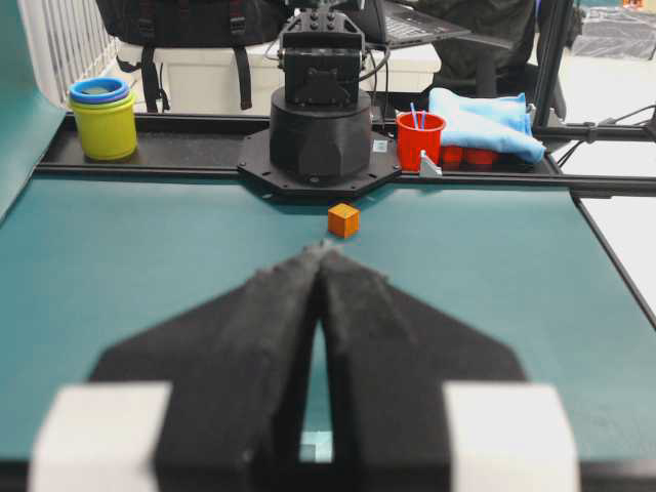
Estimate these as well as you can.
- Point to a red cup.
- column 420, row 139
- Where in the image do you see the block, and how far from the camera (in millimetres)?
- column 343, row 219, 685mm
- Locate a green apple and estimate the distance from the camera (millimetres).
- Not in the image.
